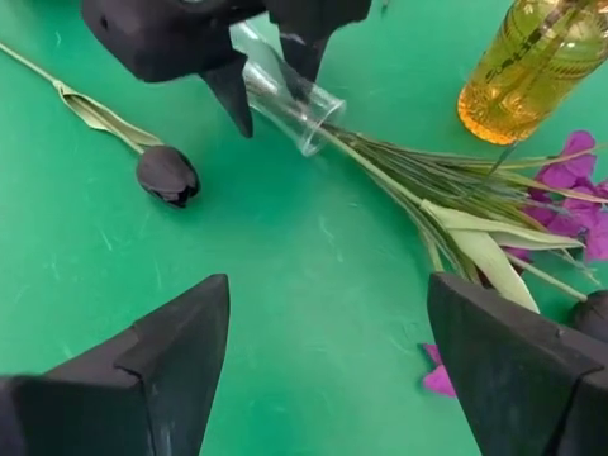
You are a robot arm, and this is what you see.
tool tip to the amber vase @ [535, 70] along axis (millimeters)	176
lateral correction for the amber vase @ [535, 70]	right
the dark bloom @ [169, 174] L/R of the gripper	left
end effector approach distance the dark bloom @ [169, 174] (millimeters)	168
